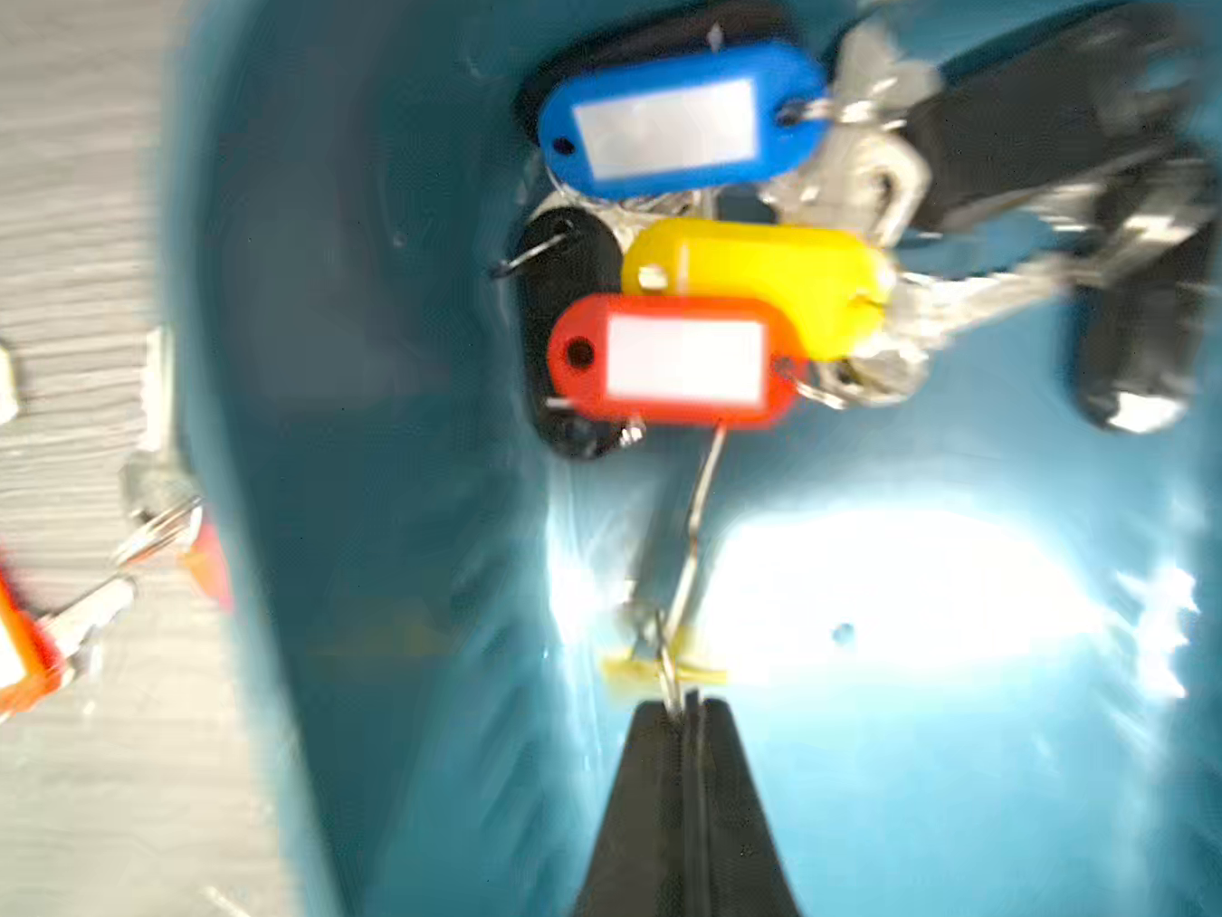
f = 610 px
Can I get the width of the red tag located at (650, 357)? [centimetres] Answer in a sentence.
The physical width of the red tag located at (650, 357) comes out to 1.9 centimetres.
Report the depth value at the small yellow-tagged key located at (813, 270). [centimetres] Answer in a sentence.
The small yellow-tagged key located at (813, 270) sits 9.6 centimetres from the camera.
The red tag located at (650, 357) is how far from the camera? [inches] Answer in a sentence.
In camera coordinates, the red tag located at (650, 357) has a depth of 3.8 inches.
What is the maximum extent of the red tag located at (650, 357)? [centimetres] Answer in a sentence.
Taking its longest dimension, the red tag located at (650, 357) measures about 4.3 centimetres.
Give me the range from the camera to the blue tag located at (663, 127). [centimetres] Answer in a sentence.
Looking through the camera, the blue tag located at (663, 127) is about 9.7 centimetres away.
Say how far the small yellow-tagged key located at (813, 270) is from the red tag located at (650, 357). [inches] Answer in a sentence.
distance from the small yellow-tagged key located at (813, 270) to the red tag located at (650, 357) is roughly 1.1 inches
